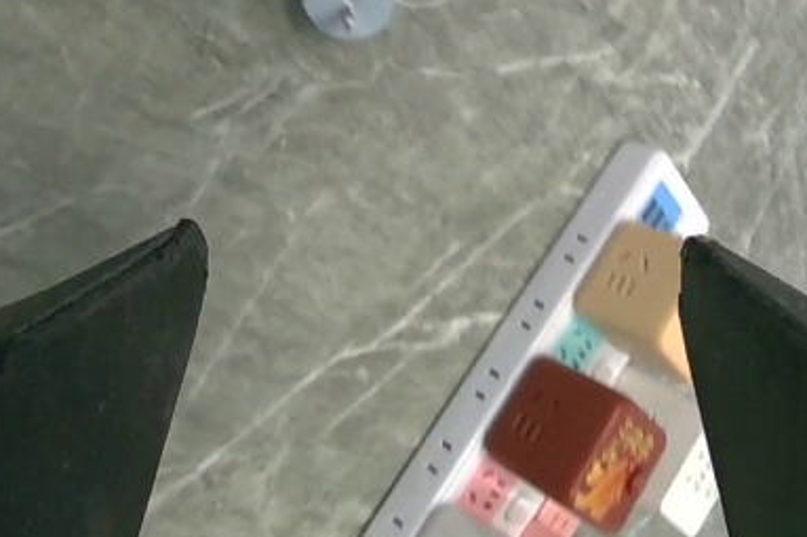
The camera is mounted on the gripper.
[request] If the brown cube located at (567, 432) were moved to the opposite side of the gripper, would it then be to the left of the gripper from the camera's view?
1) yes
2) no
[reply] 1
[request] Taking min over x of the image's centre point and the brown cube located at (567, 432), which would be picked, the centre or the object?
1) the centre
2) the object
[reply] 1
